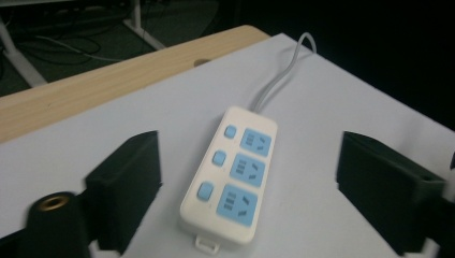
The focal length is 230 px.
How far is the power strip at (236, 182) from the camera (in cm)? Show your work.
Physical size ≈ 7.1 cm
Edges: (196, 172), (264, 189)
Size in the image = √((264 - 196)² + (189 - 172)²) = 70 px
Depth = focal length × physical size / size in the image = 230 × 7.1 / 70 = 23.3 cm
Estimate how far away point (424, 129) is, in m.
0.434
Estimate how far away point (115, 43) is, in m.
1.579
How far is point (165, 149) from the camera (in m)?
0.278
